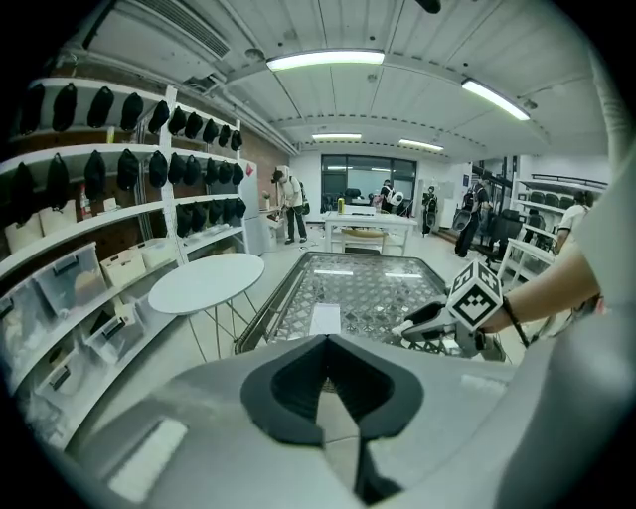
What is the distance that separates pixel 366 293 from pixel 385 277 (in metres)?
0.14

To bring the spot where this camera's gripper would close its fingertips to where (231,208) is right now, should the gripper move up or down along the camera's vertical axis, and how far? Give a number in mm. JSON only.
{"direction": "up", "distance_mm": 648}

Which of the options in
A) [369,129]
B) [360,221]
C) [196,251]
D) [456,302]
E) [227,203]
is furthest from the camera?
[369,129]

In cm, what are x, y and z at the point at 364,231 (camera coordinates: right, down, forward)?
(32.3, -23.8, 115.5)

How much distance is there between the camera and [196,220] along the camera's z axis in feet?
3.51

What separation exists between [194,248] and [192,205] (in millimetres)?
387

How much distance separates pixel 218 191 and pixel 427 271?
2.37 m

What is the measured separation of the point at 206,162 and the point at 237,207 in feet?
1.99

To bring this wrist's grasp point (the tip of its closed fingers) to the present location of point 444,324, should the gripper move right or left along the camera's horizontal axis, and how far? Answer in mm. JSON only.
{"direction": "right", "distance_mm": 198}

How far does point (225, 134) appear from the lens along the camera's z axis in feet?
3.72

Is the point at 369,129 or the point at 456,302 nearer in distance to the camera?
the point at 456,302

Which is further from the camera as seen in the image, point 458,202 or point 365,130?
point 458,202

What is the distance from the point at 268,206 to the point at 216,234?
5.652 ft

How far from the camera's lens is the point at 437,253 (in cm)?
275.2

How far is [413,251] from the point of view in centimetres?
284.8

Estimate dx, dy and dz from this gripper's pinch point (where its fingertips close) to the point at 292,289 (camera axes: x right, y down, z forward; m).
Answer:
(-0.113, 0.045, 0.390)

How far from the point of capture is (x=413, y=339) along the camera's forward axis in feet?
0.82

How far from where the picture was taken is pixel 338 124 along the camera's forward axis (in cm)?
277.6

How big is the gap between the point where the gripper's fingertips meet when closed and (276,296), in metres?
0.38

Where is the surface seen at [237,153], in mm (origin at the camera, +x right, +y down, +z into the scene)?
(-1041, -1299, 1433)

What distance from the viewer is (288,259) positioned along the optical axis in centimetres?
232.8

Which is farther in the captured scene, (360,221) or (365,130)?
(365,130)

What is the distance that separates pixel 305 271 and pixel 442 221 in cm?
577.2

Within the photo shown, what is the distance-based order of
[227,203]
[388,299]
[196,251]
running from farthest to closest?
1. [196,251]
2. [227,203]
3. [388,299]

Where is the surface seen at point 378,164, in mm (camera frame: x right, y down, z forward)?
(1723, -3055, 4103)

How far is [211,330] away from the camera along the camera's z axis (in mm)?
993

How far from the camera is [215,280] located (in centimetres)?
49.1
